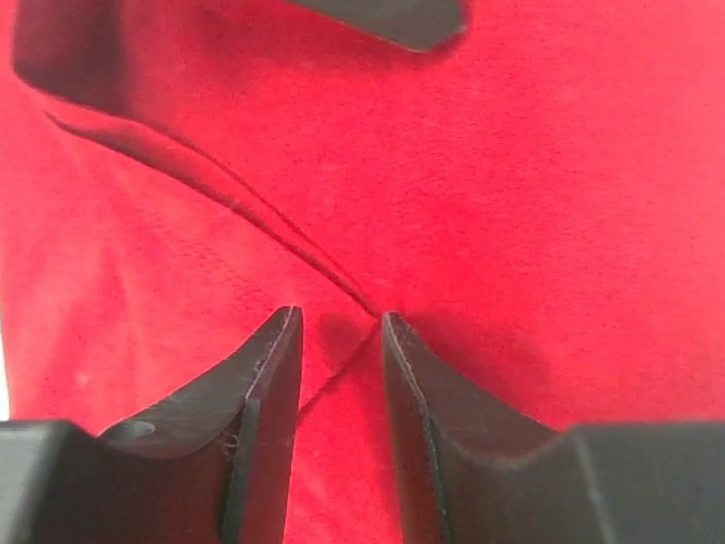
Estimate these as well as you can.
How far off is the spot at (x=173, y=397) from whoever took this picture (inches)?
Its depth is about 3 inches.
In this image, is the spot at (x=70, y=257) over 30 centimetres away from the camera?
nope
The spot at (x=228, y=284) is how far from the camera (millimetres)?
It's roughly 177 millimetres from the lens.
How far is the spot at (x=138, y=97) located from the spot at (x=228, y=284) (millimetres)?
Straight line: 65 millimetres.
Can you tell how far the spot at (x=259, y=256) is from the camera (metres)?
It's 0.17 metres away.
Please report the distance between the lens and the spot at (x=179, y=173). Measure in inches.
The camera is 7 inches from the spot at (x=179, y=173).
